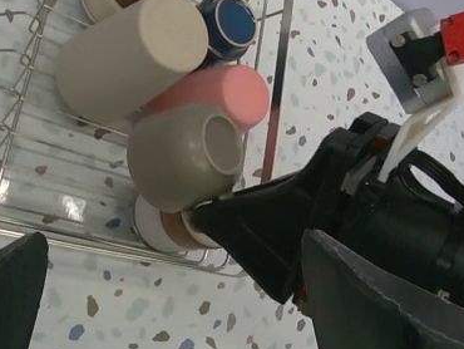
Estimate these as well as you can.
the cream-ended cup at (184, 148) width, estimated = 0.073 metres
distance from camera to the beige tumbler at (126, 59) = 0.351 metres
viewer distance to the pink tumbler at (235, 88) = 0.407 metres
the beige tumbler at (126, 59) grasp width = 0.067 metres
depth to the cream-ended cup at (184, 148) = 0.285 metres
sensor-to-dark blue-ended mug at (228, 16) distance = 0.446 metres
